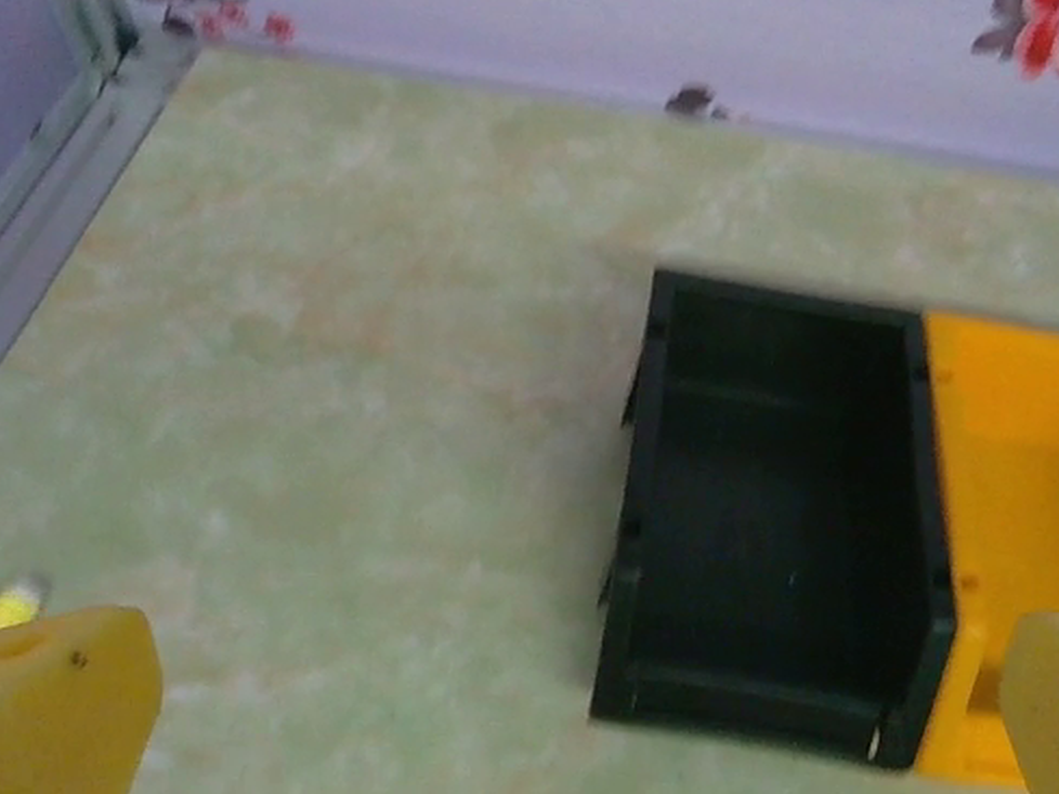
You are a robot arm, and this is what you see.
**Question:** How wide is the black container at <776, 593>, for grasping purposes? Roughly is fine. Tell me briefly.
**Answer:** Just about 12 cm.

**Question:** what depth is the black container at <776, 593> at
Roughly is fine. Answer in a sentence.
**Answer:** The black container at <776, 593> sits about 37 cm away.

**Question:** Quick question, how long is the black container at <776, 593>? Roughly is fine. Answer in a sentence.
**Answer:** I make the black container at <776, 593> about 18 cm.

